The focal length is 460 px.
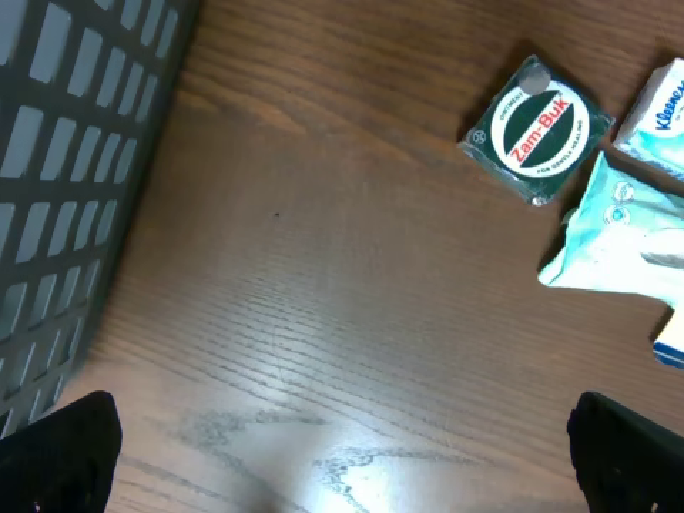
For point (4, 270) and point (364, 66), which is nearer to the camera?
point (4, 270)

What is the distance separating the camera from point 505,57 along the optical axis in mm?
287

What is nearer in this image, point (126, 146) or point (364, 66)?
point (126, 146)

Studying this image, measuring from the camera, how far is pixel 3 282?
0.181 meters

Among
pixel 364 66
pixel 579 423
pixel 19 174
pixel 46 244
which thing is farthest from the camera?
pixel 364 66

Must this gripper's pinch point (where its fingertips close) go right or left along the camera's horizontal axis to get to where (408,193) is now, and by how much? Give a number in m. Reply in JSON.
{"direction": "right", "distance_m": 0.044}

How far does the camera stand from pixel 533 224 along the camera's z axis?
0.967 ft

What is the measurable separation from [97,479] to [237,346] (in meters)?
0.225

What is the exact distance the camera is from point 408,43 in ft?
0.949

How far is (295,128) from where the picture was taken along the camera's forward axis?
0.298 meters

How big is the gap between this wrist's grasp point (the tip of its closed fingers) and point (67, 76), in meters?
0.165

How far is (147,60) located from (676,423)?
1.266 ft

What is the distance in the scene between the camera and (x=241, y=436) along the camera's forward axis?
31.8cm

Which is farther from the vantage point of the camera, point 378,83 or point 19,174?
point 378,83

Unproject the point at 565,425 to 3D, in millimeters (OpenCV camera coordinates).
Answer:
(147, 112, 305)

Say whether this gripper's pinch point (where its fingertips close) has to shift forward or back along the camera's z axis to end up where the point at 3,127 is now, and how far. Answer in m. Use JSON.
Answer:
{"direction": "forward", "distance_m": 0.055}

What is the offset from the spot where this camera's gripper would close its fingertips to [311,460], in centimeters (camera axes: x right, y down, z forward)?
(-2.0, 10.7, 22.2)

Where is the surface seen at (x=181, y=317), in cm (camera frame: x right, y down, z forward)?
(-10.9, 4.1, 31.3)

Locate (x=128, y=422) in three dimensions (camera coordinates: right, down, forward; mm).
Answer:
(-150, 117, 322)

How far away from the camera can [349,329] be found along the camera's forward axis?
0.307m

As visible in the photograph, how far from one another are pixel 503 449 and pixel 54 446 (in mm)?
296

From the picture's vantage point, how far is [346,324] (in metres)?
0.307

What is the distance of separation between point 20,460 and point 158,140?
26.7 cm

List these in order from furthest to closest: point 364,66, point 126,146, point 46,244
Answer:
1. point 364,66
2. point 126,146
3. point 46,244

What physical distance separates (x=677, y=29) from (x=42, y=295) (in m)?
0.385

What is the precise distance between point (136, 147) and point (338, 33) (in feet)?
0.467

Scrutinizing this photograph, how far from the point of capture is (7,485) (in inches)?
2.67
